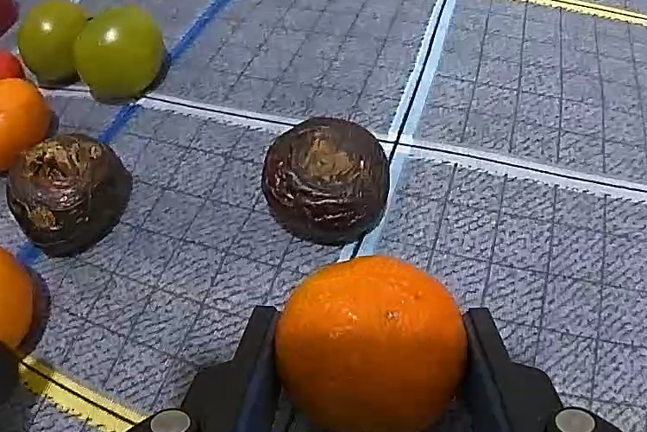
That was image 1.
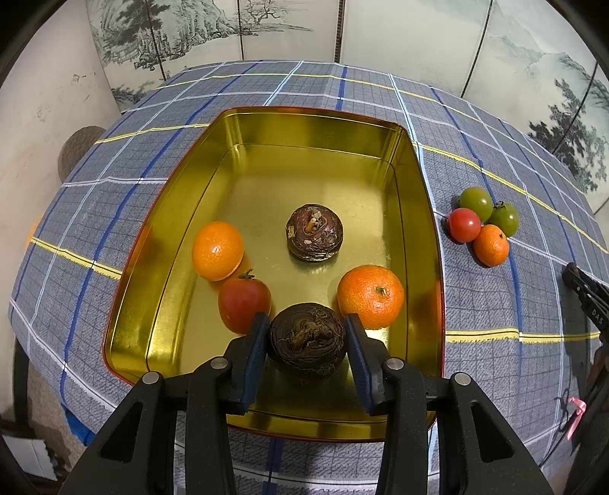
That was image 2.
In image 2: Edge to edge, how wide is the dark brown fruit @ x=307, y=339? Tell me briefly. I'd say 33 millimeters.
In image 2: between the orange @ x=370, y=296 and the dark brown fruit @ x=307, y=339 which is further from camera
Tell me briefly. The farther one is the orange.
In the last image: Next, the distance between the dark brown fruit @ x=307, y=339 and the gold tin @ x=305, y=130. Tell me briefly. Around 192 millimeters, point to point.
